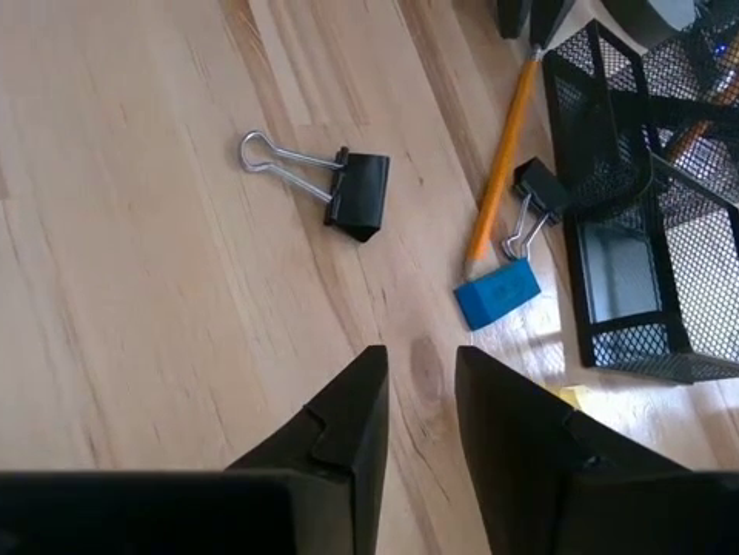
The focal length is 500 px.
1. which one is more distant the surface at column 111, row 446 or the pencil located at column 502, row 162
It's the pencil located at column 502, row 162.
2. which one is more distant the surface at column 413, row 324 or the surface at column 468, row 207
It's the surface at column 468, row 207.
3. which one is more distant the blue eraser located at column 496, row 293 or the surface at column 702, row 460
It's the surface at column 702, row 460.
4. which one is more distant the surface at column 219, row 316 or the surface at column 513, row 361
It's the surface at column 513, row 361.
